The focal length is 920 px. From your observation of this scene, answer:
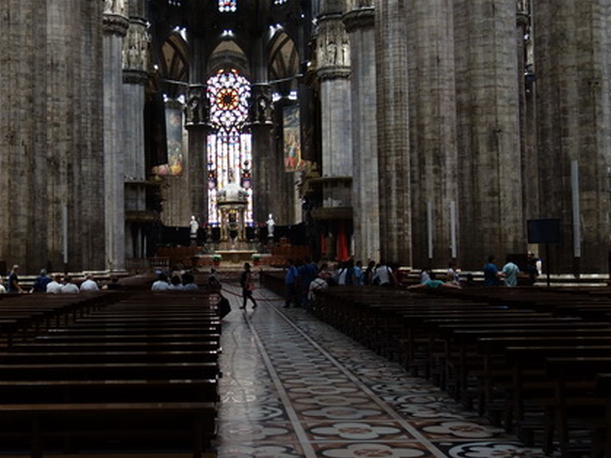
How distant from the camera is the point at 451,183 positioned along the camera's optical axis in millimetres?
26921

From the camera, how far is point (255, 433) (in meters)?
7.72

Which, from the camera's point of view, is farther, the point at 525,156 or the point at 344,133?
the point at 344,133

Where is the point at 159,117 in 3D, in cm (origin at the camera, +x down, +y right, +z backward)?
(-747, -975, -6096)

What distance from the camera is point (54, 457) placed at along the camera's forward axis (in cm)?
444

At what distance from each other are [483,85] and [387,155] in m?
10.6

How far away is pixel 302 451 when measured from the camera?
23.0ft

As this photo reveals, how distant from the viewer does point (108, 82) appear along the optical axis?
137 ft

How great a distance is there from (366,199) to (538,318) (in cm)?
3027

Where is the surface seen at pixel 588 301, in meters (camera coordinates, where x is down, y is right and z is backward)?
(0.93, 3.65, -12.53)

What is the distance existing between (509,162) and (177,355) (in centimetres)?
1702

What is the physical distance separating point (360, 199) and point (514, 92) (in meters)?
17.9

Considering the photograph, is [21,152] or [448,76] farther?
[448,76]

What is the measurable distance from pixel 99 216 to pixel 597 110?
19.9 metres

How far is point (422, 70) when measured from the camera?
28.1m

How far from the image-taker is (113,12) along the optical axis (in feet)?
139

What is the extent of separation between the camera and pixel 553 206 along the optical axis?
1921 cm

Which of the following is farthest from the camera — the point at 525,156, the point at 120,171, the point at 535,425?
the point at 120,171

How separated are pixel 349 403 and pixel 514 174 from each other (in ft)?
46.0

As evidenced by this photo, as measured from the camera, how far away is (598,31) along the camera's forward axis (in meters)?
18.9

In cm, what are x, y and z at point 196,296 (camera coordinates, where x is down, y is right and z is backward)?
(124, -201, -1684)

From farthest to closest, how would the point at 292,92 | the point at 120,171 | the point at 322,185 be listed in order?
the point at 292,92, the point at 322,185, the point at 120,171

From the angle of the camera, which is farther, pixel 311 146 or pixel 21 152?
pixel 311 146
